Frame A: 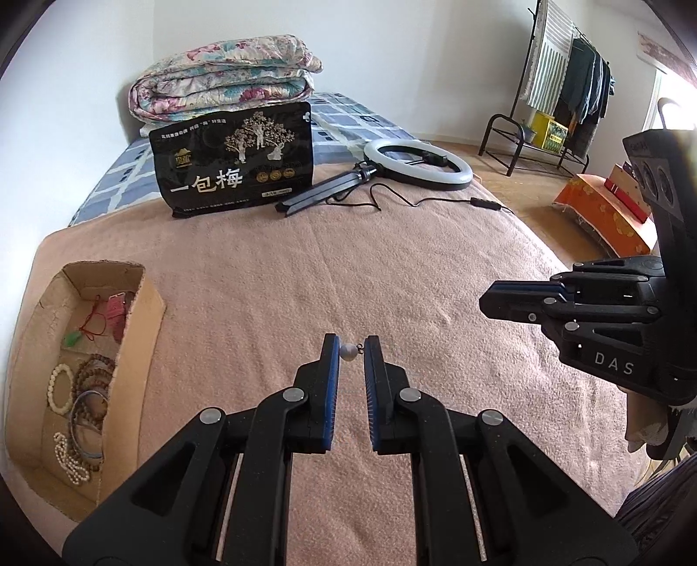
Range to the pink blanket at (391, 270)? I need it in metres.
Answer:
0.327
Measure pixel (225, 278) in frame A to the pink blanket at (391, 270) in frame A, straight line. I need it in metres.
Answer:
0.199
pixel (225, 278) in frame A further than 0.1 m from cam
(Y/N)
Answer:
Y
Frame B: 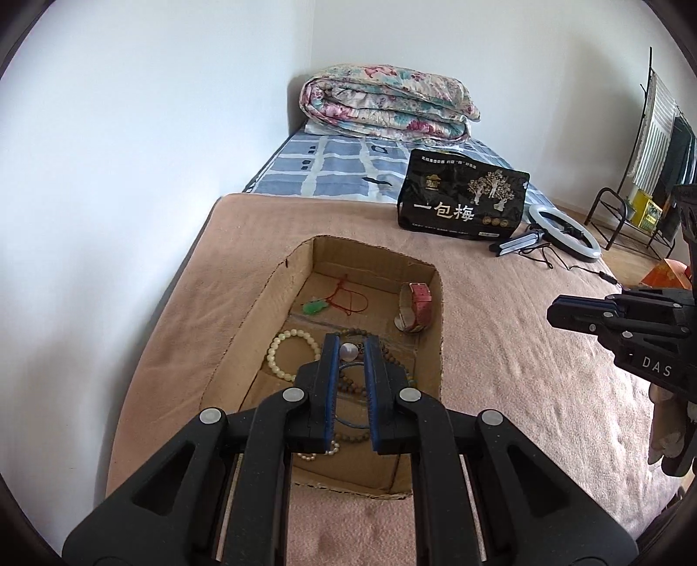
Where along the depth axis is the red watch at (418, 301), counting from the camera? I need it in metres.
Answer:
0.270
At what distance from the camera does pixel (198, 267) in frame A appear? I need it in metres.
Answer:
0.297
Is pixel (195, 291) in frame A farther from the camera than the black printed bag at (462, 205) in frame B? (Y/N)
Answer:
N
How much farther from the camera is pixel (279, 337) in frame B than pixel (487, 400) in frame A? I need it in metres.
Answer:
0.064
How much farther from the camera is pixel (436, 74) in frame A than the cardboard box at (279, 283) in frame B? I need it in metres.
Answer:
1.083
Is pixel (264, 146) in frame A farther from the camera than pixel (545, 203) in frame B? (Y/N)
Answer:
N
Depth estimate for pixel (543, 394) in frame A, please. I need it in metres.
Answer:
0.220
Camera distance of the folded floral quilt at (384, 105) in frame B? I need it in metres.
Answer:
0.907
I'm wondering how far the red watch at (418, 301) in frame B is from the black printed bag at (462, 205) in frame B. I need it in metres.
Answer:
0.254
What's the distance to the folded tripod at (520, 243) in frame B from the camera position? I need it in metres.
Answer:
0.459
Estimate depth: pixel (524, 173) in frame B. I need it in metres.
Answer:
0.383
